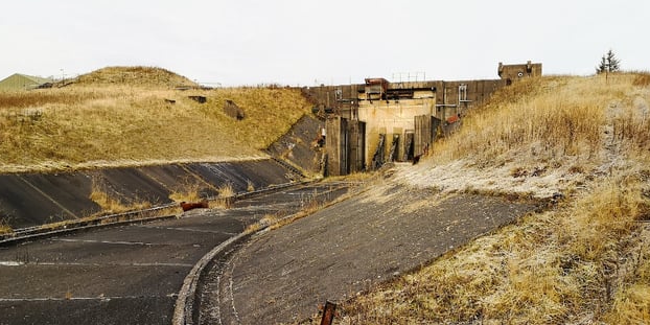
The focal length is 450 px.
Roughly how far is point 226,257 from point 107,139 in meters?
14.0

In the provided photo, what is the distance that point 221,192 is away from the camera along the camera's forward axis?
2009cm

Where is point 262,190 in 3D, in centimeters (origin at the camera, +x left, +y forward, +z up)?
(311, 2248, -141)

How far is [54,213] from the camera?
43.2 ft

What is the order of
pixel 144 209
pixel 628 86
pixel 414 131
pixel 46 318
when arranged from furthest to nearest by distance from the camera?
1. pixel 414 131
2. pixel 628 86
3. pixel 144 209
4. pixel 46 318

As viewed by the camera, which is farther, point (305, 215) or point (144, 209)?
point (144, 209)

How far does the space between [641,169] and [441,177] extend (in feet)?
13.4

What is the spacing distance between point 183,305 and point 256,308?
1.42m

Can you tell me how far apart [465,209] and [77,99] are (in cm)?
2728

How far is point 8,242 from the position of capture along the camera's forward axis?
428 inches

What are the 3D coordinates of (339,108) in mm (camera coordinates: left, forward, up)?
(-1175, 37254, 4520)

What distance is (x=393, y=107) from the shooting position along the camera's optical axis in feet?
111

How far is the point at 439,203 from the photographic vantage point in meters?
7.89

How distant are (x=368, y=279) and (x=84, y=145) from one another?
57.1 ft

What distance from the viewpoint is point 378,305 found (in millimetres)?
4866

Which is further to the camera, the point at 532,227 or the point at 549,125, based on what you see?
the point at 549,125

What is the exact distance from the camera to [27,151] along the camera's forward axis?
53.6 feet

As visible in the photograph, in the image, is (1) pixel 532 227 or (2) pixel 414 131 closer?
(1) pixel 532 227

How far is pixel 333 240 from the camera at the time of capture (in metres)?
8.11

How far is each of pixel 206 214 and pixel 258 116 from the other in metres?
21.3

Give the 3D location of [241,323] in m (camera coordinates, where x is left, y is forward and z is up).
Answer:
(1.10, 5.98, -2.14)

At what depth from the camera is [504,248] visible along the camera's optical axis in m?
5.30

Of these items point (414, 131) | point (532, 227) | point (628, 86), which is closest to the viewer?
point (532, 227)
